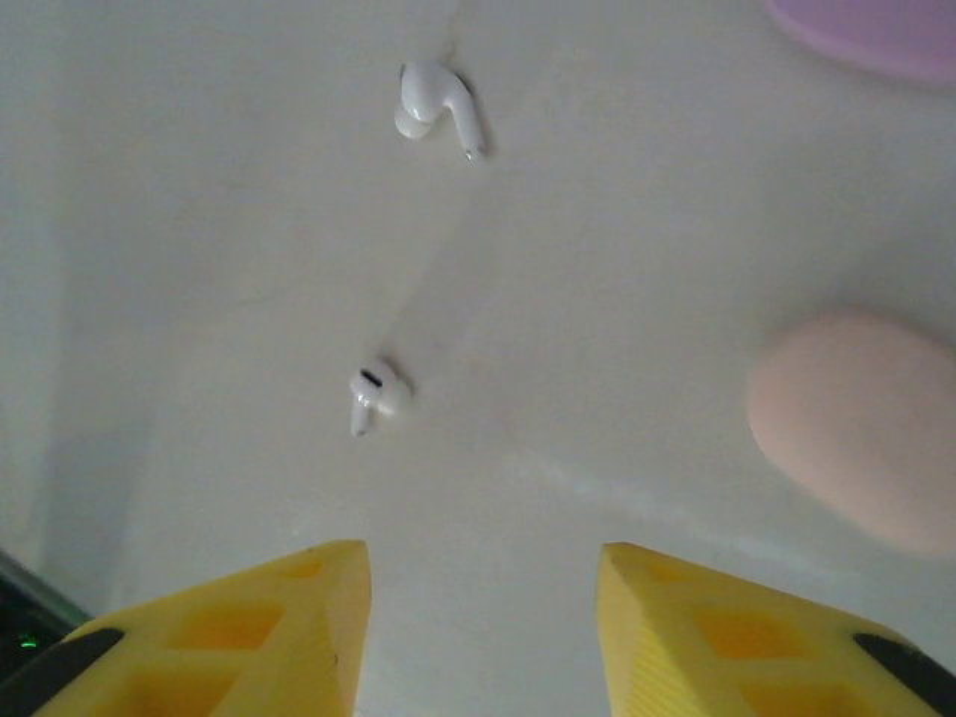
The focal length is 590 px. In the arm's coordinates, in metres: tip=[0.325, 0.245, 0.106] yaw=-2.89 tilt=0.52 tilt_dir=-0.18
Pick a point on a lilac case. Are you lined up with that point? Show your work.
Lilac case: at (904, 38)
Going straight down, the gripper lands at: (625, 403)
Gap right in the picture ~ 0.051 m
Gap up in the picture ~ 0.087 m
Picture right, in the arm's axes = (cos(yaw), sin(yaw)) = (cos(-2.89), sin(-2.89)) = (-0.969, -0.249)
Picture up, in the arm's axes = (-sin(yaw), cos(yaw)) = (0.249, -0.969)
Move = gap right * picture right + gap up * picture up = 0.051 * (-0.969, -0.249) + 0.087 * (0.249, -0.969) = (-0.028, -0.097) m
New position = tip + move = (0.325, 0.245) + (-0.028, -0.097) = (0.297, 0.148) m
Distance to move = sqrt((-0.028)**2 + (-0.097)**2) = 0.101 m
Lined up (within 0.02 m)? 0.101 >= 0.02, so no
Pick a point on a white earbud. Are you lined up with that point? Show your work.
White earbud: at (380, 392)
Going straight down, the gripper lands at: (625, 403)
Gap right in the picture ~ -0.081 m
Gap up in the picture ~ -0.006 m
Picture right, in the arm's axes = (cos(yaw), sin(yaw)) = (cos(-2.89), sin(-2.89)) = (-0.969, -0.249)
Picture up, in the arm's axes = (-sin(yaw), cos(yaw)) = (0.249, -0.969)
Move = gap right * picture right + gap up * picture up = -0.081 * (-0.969, -0.249) + (-0.006) * (0.249, -0.969) = (0.077, 0.026) m
New position = tip + move = (0.325, 0.245) + (0.077, 0.026) = (0.402, 0.271) m
Distance to move = sqrt(0.077**2 + 0.026**2) = 0.081 m
Lined up (within 0.02 m)? 0.081 >= 0.02, so no
